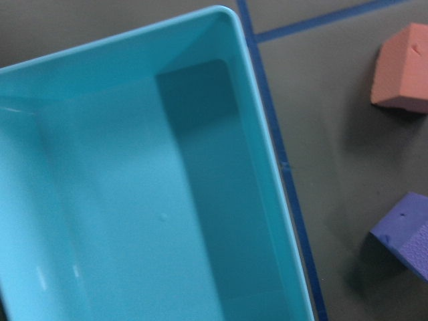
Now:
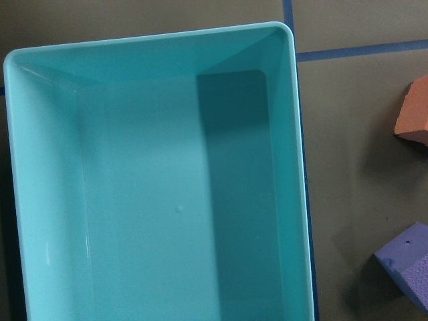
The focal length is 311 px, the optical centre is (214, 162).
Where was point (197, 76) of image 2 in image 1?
[156, 76]
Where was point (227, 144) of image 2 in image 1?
[199, 143]
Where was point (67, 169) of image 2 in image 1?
[39, 196]
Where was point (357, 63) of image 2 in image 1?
[321, 34]
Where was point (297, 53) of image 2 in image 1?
[256, 34]
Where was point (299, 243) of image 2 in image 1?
[283, 236]
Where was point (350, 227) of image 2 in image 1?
[341, 207]
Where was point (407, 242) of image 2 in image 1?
[402, 215]
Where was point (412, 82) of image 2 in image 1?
[381, 45]
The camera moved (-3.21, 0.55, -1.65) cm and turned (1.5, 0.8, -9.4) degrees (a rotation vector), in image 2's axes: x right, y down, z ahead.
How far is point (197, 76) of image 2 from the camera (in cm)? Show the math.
Same point in image 1: (156, 76)
Lens distortion: small
Corrected for the turn = (156, 76) rotated by (-1.5, -0.8, 9.4) degrees = (166, 76)
Disparity in x = 166 - 197 = -31 px
Pixels from centre = 166 - 214 = -48 px
Depth = (focal length × move right - pixels from centre × move ahead) / disparity = (311 × (-3.21) - (-48) × (-1.65)) / (-31) = (-998.31 - 79.2) / (-31) = -1077.51 / (-31) = 34.8 cm
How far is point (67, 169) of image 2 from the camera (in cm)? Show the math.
Same point in image 1: (39, 196)
Lens distortion: small
Corrected for the turn = (39, 196) rotated by (-1.5, -0.8, 9.4) degrees = (29, 175)
Disparity in x = 29 - 67 = -38 px
Pixels from centre = 29 - 214 = -185 px
Depth = (focal length × move right - pixels from centre × move ahead) / disparity = (311 × (-3.21) - (-185) × (-1.65)) / (-38) = (-998.31 - 305.25) / (-38) = -1303.56 / (-38) = 34.3 cm
